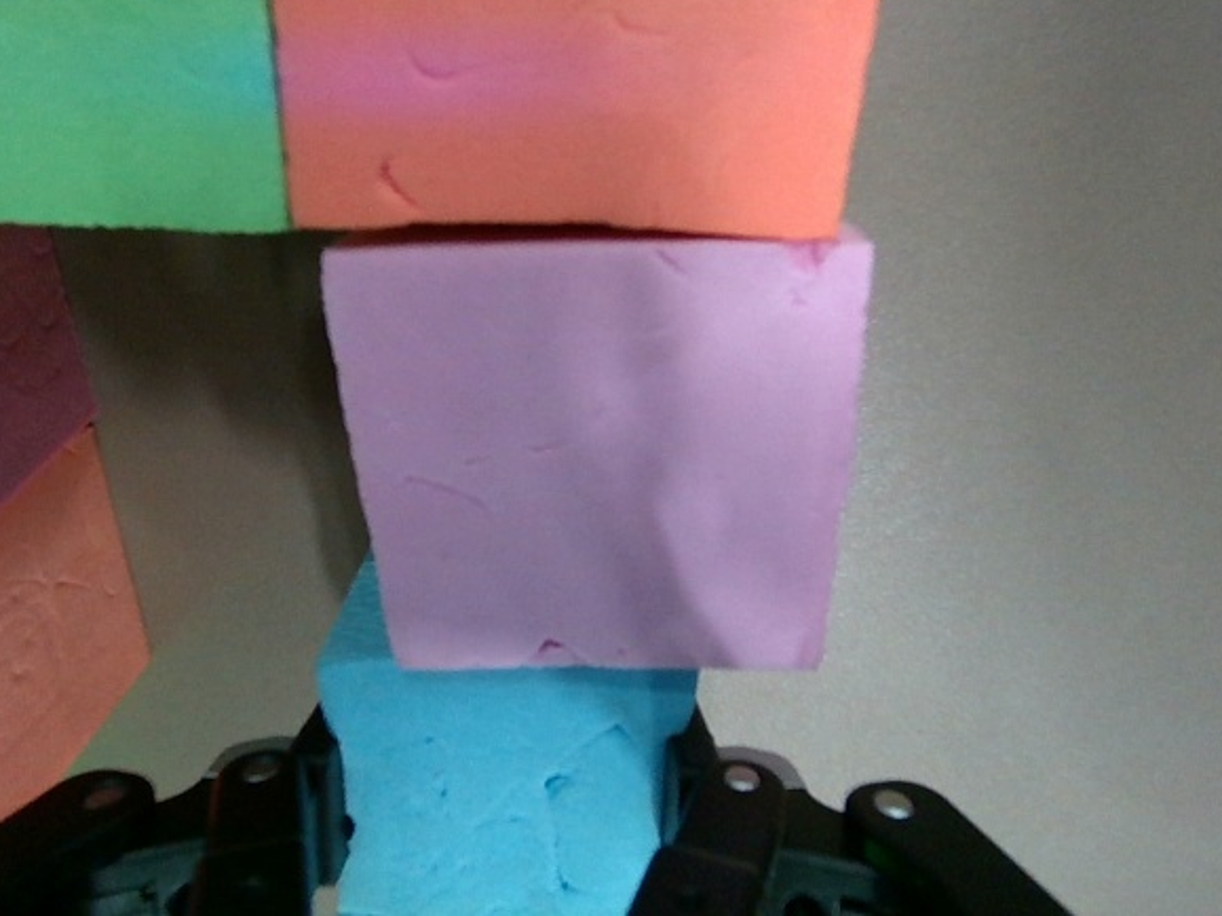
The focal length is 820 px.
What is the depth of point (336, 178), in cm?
7.8
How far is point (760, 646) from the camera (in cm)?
9.9
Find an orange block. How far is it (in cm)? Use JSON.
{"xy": [15, 651], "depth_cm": 14.7}
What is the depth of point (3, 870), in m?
0.092
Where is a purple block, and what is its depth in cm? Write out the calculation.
Pixel: (606, 425)
Endpoints: (353, 449), (851, 449)
Apparent size = 851 - 353 = 498 px
Physical size ≈ 5.4 cm
Depth = focal length * physical size / apparent size = 820 * 5.4 / 498 = 8.9 cm
